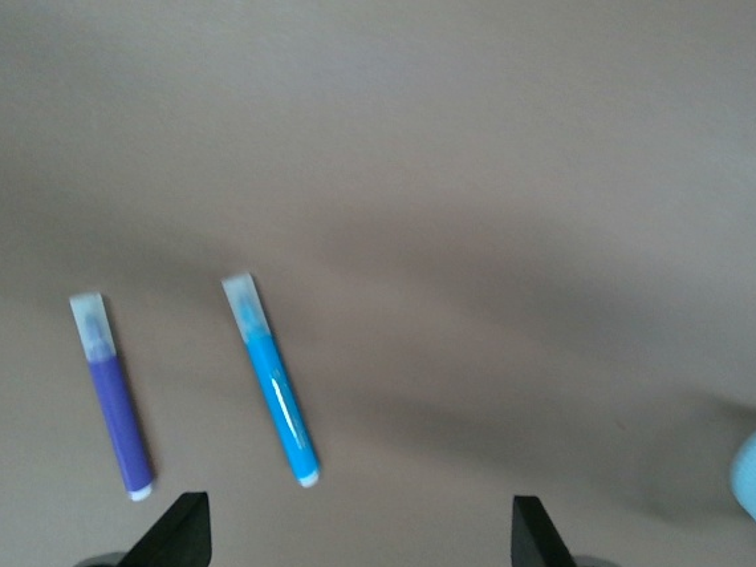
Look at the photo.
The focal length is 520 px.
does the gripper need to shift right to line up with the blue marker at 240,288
no
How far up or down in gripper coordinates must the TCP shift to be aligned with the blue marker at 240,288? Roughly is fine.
6cm up
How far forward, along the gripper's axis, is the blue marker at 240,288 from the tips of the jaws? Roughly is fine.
about 12cm
